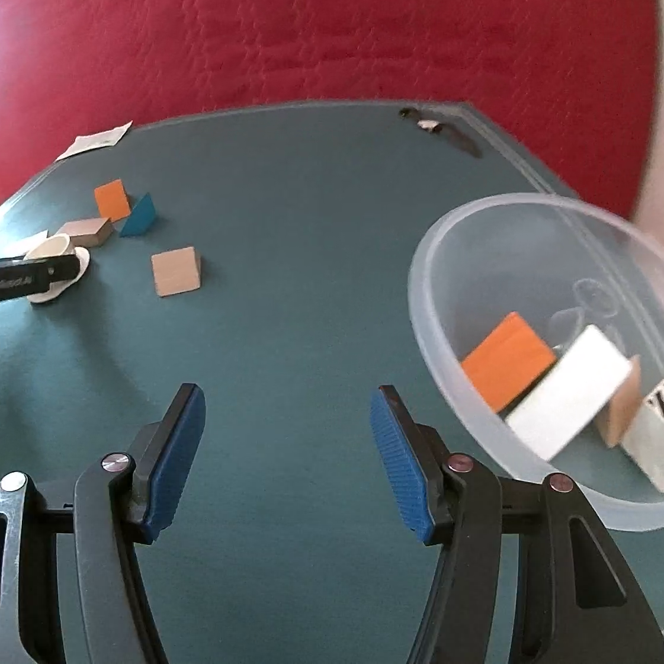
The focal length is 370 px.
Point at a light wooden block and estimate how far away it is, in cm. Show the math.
Position in the image: (177, 272)
Endpoints: (172, 250), (182, 292)
Apparent size = √((182 − 172)² + (292 − 250)²) = 43 px
True size ≈ 2.8 cm
Depth = focal length × true size ÷ apparent size = 370 × 2.8 ÷ 43 = 24.1 cm
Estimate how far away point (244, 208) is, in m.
0.30
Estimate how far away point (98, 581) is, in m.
0.04
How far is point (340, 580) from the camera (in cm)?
10.1
